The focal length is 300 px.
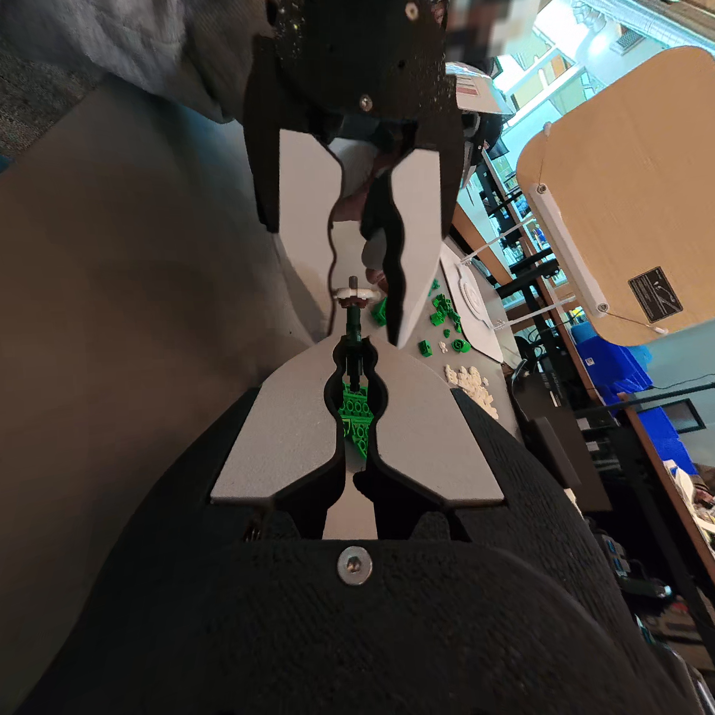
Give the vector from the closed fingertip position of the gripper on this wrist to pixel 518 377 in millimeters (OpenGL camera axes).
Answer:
(310, -46, -433)

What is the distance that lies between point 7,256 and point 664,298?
25.07 inches

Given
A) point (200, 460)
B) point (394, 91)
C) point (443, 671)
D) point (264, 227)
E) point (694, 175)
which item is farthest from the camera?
point (694, 175)

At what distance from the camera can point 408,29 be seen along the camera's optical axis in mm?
125

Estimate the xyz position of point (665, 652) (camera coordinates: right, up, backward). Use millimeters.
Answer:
(288, -276, -280)

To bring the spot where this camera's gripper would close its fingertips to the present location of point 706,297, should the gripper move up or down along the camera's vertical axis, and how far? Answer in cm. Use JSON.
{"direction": "up", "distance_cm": 7.3}

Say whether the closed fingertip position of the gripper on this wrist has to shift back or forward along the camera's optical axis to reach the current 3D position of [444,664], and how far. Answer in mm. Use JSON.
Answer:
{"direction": "back", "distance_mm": 105}

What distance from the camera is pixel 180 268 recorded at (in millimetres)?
158

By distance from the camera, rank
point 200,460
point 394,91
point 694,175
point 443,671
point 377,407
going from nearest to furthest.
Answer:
point 443,671
point 200,460
point 377,407
point 394,91
point 694,175

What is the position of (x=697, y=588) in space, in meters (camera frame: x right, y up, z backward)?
(1.275, -0.865, -1.125)

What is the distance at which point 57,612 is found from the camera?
8.8 centimetres

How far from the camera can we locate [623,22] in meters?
3.743

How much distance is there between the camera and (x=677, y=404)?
6.249ft

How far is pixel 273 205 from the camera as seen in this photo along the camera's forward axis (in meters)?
0.124

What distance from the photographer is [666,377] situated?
9.897 ft

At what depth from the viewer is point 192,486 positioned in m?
0.067

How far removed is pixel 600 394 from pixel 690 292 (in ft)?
4.972

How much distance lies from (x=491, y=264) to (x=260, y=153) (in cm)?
71.0

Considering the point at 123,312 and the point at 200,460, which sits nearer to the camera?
the point at 200,460

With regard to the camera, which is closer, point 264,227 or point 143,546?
point 143,546

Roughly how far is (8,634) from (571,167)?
62.4cm

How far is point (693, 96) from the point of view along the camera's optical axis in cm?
37.7

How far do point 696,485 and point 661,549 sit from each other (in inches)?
23.79

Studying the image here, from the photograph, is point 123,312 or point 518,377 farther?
point 518,377

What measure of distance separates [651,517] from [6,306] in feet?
6.081

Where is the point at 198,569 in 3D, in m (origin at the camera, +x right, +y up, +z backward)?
(-0.026, -0.035, -0.049)

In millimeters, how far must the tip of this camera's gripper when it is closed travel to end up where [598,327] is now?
468
